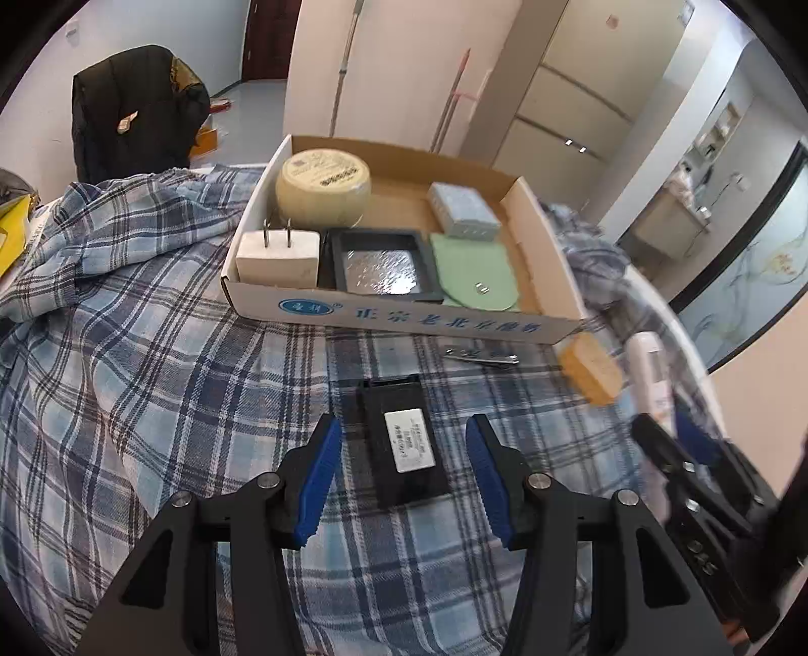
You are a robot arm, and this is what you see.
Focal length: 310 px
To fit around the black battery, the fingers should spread 0.034 m.
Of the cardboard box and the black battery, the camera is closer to the black battery.
